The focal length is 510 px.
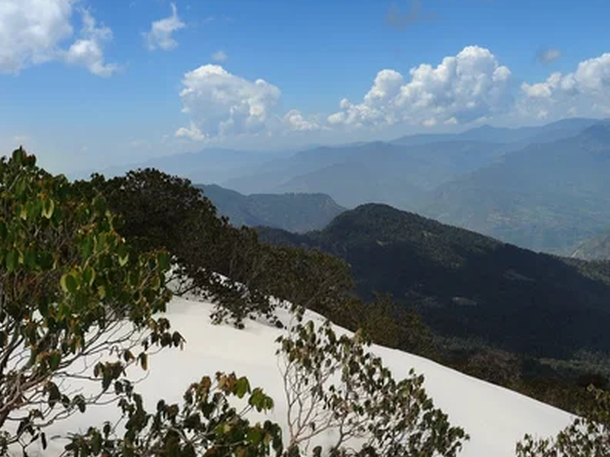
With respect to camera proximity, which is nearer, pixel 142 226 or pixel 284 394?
pixel 284 394

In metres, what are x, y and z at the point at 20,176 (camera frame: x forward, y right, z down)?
(5.10, -3.00, -0.55)

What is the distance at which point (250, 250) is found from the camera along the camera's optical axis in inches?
863

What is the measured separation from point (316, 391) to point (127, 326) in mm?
7636

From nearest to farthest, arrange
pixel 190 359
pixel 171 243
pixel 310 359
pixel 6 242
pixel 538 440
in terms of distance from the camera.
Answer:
pixel 6 242 < pixel 310 359 < pixel 190 359 < pixel 538 440 < pixel 171 243

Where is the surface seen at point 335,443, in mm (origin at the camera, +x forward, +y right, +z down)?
(8909, 497, 3726)

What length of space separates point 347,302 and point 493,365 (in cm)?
2941

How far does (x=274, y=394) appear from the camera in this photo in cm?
967

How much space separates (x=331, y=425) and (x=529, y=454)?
627cm

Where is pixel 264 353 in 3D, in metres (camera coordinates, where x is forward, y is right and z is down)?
(13.95, -1.14, 3.43)

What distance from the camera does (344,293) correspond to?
95.3ft

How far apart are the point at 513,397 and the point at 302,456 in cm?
1269

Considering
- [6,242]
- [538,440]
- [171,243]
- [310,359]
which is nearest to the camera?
[6,242]

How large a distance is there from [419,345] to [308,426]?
3554cm

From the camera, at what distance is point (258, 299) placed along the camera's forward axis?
65.1 feet

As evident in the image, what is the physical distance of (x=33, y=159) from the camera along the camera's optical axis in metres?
5.36

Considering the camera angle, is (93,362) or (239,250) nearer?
(93,362)

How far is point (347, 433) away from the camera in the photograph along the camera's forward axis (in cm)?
839

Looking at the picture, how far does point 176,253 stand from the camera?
19611 mm

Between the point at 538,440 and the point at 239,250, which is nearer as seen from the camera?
the point at 538,440

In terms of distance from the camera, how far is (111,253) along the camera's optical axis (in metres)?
4.21

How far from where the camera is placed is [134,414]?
4748mm

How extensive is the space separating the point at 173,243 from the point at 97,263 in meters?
16.1
